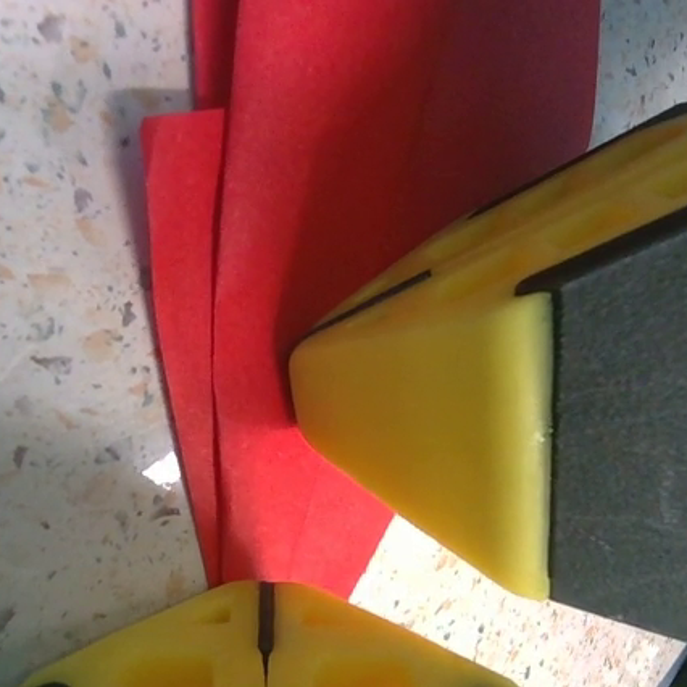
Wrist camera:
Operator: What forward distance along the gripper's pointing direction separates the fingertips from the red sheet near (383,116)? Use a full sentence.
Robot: Along the tool axis, the red sheet near (383,116) sits beyond the tool tip by 0.03 metres.
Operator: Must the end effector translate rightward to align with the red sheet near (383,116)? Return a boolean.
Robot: True
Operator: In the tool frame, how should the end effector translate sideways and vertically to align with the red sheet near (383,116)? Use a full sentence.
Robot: The in-plane displacement from the gripper axis to the red sheet near (383,116) amounts to 0.02 metres to the right and 0.07 metres up.
